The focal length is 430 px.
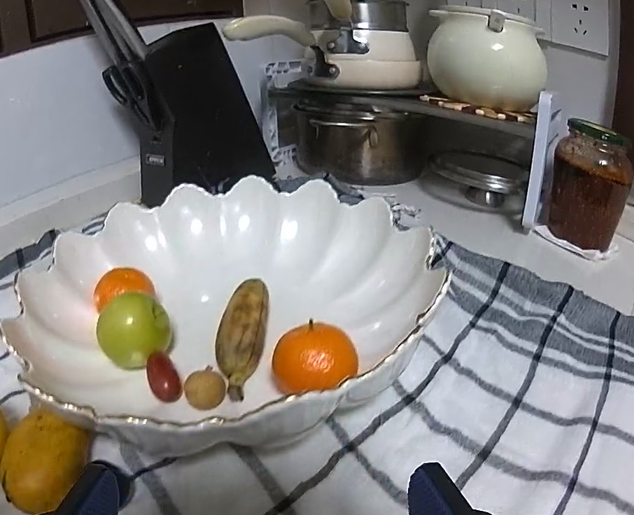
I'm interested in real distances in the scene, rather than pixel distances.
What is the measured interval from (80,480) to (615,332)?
1.293 ft

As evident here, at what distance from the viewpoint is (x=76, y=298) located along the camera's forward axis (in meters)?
0.289

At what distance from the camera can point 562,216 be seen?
0.461 m

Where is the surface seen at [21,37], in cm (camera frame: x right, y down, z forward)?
(-37.3, -32.7, 43.0)

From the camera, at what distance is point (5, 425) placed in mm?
181

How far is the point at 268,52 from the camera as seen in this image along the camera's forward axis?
60.3 centimetres

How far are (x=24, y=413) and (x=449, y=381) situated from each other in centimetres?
28.4

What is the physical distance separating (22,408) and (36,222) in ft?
1.038

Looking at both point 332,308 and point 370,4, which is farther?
point 370,4

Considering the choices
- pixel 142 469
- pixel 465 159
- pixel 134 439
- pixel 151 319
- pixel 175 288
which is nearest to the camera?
pixel 134 439

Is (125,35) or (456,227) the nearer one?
(125,35)

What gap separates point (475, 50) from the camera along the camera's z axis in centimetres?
45.6

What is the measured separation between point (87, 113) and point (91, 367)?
0.386 meters

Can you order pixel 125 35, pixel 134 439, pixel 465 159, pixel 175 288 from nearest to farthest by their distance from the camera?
pixel 134 439 < pixel 175 288 < pixel 125 35 < pixel 465 159

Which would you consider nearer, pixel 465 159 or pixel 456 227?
pixel 456 227

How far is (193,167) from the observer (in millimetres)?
500

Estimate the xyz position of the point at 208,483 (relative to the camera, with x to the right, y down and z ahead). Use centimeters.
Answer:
(-5.4, 11.3, 19.2)

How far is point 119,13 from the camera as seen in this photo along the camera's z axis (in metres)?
0.369

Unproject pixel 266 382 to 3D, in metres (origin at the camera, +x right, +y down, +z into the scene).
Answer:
(-0.030, 0.074, 0.248)

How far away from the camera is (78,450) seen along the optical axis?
0.180m

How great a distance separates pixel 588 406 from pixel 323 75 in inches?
19.70

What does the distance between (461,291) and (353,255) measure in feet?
0.324

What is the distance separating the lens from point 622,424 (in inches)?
8.67
